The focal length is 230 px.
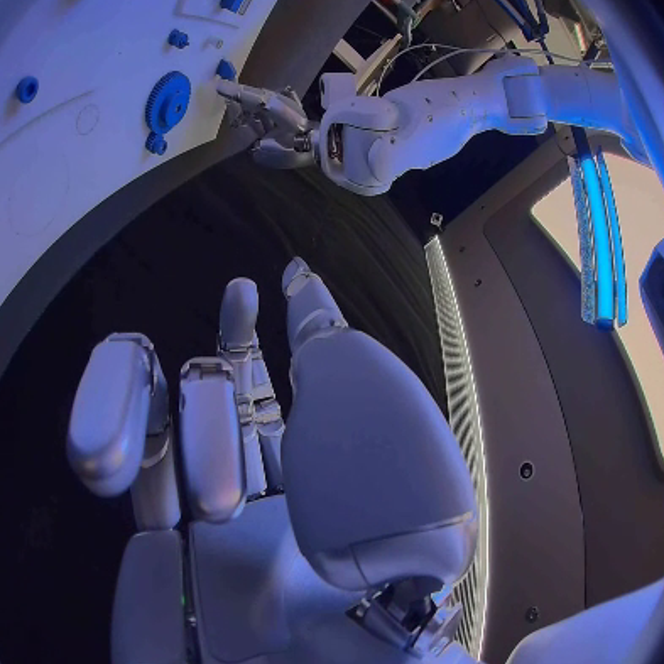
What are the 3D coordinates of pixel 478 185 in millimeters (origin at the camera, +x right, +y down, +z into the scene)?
(1750, -1402, 2206)

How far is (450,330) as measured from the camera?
195.9cm

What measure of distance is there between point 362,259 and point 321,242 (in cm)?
35.9

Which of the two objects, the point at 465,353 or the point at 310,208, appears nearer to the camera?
the point at 310,208

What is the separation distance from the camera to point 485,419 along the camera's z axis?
1.322 m

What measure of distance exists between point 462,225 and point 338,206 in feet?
5.729

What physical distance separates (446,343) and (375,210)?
117.4 centimetres

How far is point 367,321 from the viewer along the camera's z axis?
1.258m

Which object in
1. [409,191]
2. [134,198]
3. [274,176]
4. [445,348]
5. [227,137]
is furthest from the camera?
[409,191]

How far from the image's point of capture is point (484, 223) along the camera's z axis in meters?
2.067

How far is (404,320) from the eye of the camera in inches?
62.77

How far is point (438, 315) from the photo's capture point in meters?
2.179

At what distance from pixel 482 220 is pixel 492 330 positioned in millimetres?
1157

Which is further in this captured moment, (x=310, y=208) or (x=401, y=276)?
(x=401, y=276)

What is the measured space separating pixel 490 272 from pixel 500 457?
1.288m

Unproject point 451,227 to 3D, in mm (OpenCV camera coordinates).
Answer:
(1503, -1056, 2546)

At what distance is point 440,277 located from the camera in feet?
7.823

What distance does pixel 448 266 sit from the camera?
92.07 inches

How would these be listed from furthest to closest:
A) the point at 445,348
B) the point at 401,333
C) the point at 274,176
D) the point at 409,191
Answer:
the point at 409,191, the point at 445,348, the point at 401,333, the point at 274,176

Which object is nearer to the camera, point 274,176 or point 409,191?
point 274,176

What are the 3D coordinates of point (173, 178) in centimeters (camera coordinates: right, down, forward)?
(-24.5, -20.6, 27.7)

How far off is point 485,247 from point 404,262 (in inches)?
34.37

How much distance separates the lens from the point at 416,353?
1.554 m
